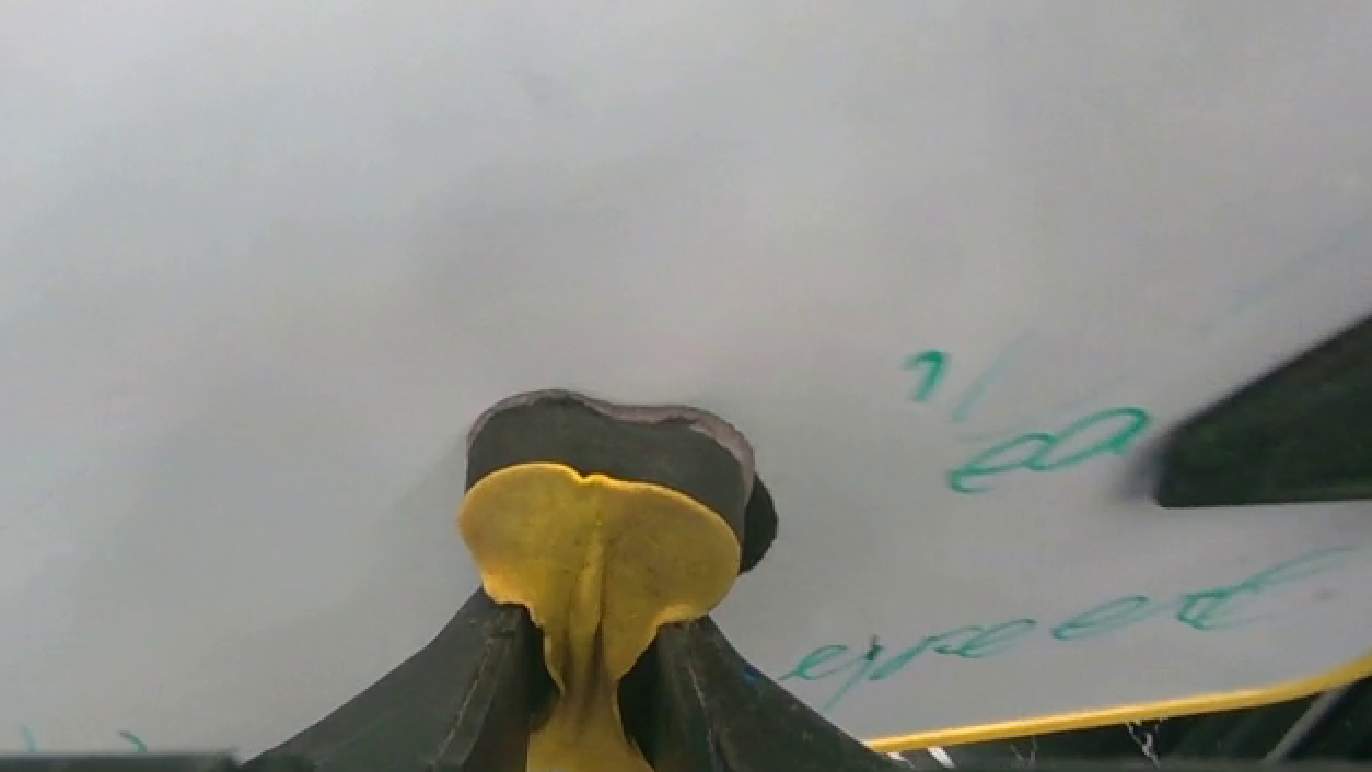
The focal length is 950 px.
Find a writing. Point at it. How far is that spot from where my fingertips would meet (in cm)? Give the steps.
Where the fingertips would meet: pixel (587, 594), depth ≈ 14.9 cm
Writing: pixel (1215, 609), depth ≈ 16.5 cm
Forward = object depth - fingertip depth = 16.5 - 14.9 = 1.6 cm
Right of the fingertips ≈ 11.1 cm
Down from the fingertips ≈ 0.5 cm
Straight-line distance = sqrt(forward^2 + right^2 + down^2) = sqrt(1.6^2 + 11.1^2 + 0.5^2) = 11.2 cm
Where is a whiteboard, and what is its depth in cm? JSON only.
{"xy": [171, 215], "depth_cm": 10.1}
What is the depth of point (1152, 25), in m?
0.087
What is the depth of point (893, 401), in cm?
12.3
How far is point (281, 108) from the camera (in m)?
0.093
